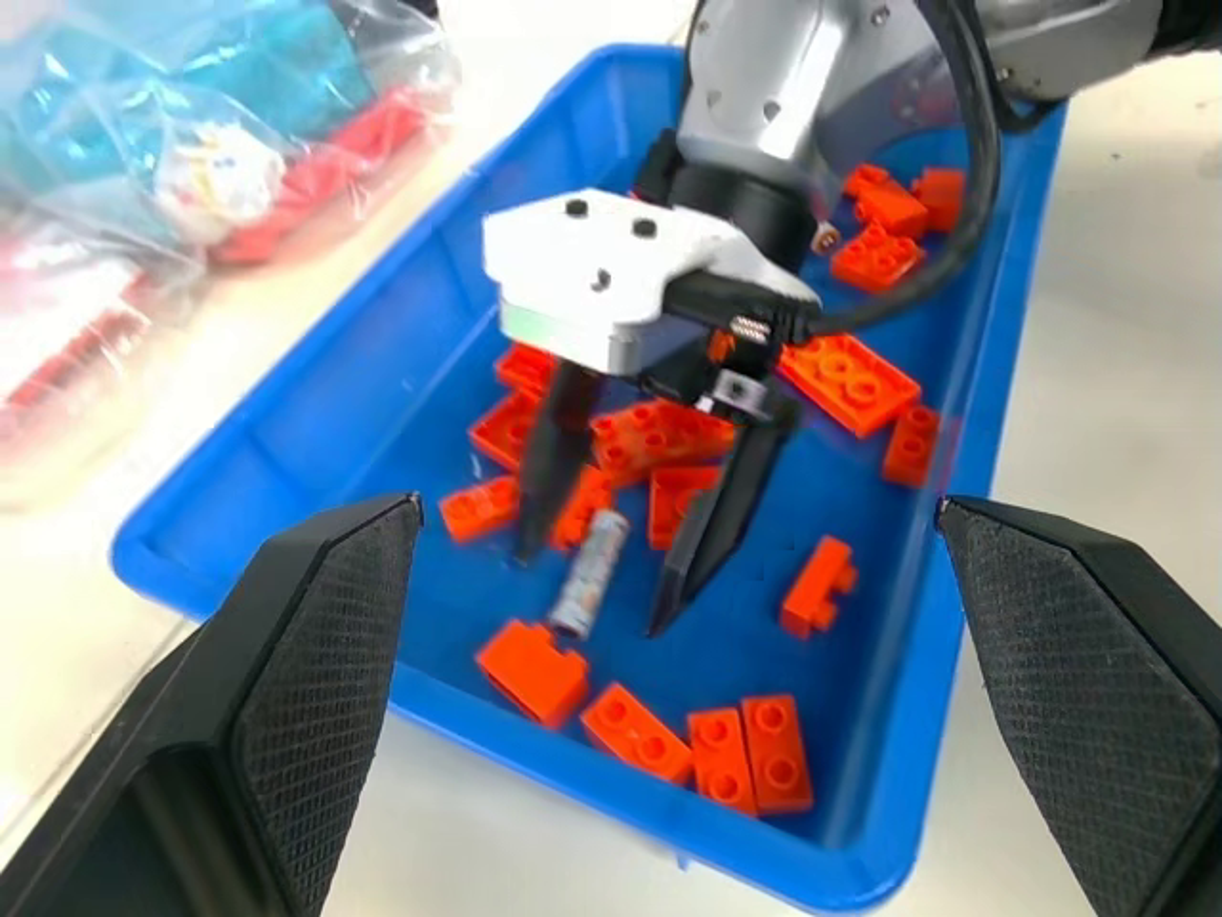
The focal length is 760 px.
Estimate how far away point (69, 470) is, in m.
0.31
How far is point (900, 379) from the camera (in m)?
0.28
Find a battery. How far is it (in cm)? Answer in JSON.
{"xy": [575, 612], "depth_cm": 23.6}
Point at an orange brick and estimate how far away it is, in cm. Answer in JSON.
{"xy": [617, 721], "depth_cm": 21.0}
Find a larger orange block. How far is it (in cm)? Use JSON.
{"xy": [545, 679], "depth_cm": 22.0}
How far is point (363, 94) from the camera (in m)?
0.45
